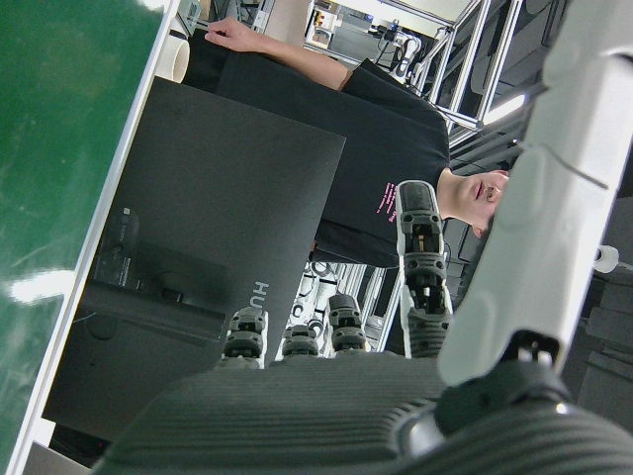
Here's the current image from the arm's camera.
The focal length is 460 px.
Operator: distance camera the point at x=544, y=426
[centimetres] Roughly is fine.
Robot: ~6 cm
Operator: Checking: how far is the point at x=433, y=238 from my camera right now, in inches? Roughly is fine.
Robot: ~8 in
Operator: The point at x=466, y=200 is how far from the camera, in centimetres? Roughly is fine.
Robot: ~112 cm
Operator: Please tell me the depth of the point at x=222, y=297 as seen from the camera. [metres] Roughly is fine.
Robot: ~0.62 m
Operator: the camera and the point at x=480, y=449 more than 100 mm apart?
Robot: Nope
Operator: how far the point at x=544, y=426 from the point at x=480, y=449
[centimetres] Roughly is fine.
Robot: ~1 cm
